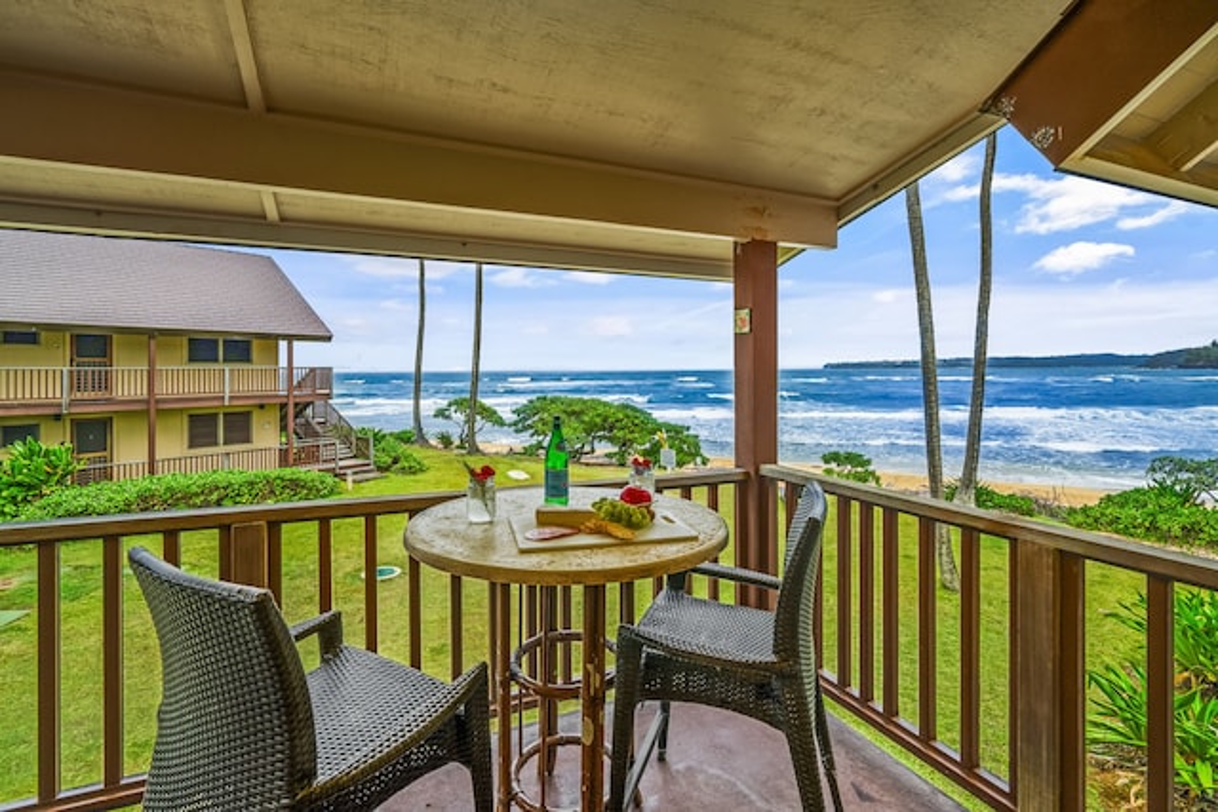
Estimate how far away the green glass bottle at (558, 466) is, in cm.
182.7
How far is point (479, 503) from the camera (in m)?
1.695
